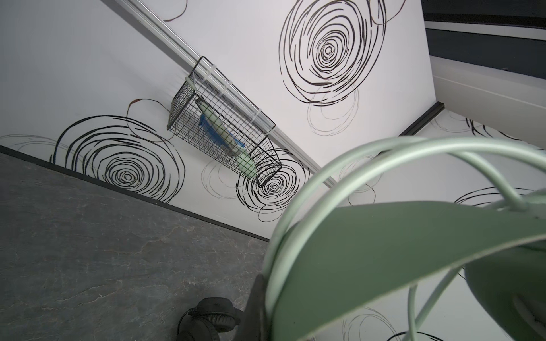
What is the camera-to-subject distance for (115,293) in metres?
0.393

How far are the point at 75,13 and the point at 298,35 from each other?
1.552 feet

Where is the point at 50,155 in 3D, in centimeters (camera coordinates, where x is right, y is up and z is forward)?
(-56.2, 4.2, 48.4)

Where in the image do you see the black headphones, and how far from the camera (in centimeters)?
(213, 316), 41.9 centimeters

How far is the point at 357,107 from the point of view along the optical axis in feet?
2.259

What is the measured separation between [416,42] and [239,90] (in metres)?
0.586

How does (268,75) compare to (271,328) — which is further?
(268,75)

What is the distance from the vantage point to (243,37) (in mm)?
467

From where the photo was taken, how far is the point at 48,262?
1.160ft

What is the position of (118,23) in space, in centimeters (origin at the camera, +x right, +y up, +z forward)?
(-31.7, 29.3, 39.7)

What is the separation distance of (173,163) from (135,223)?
19.2 centimetres

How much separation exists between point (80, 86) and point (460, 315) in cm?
113.8

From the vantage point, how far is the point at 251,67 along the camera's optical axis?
512mm

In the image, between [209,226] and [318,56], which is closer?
[318,56]

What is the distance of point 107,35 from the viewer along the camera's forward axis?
402mm

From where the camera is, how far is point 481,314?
519 mm

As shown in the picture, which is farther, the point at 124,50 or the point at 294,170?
the point at 294,170

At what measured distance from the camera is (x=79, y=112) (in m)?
0.464

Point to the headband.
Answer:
[384,251]
